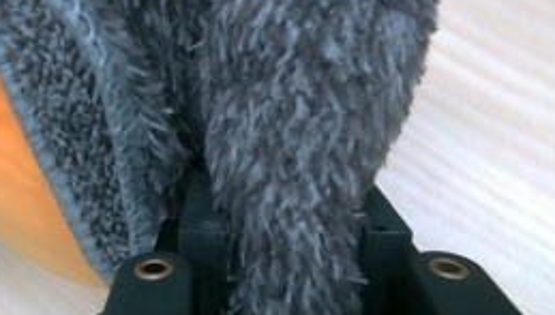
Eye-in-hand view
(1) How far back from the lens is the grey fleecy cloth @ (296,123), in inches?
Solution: Approximately 2.9 inches.
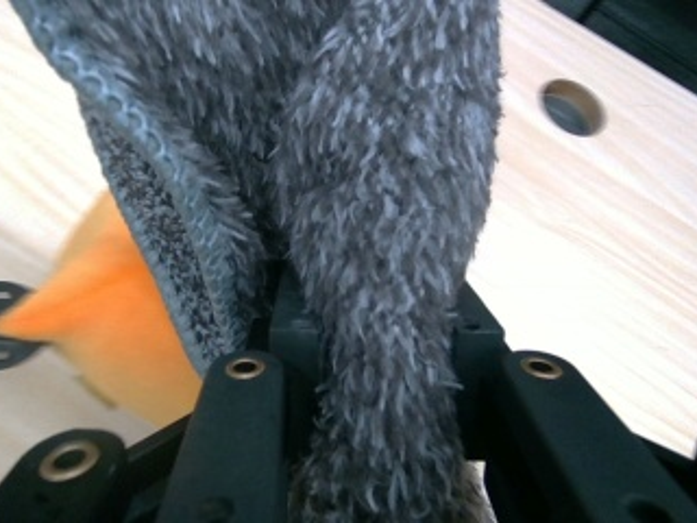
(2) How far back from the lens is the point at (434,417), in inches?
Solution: Approximately 2.9 inches.
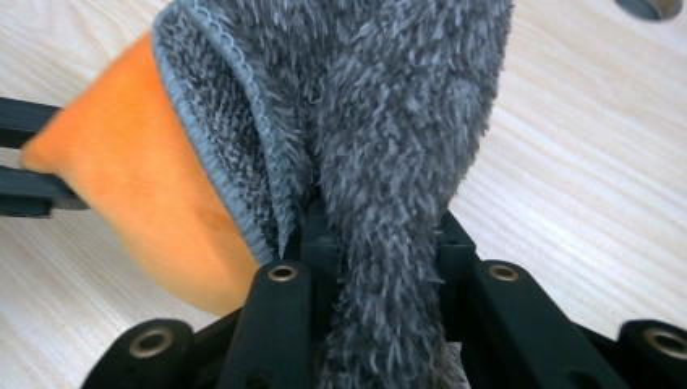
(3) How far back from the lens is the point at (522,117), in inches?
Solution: Approximately 8.6 inches.
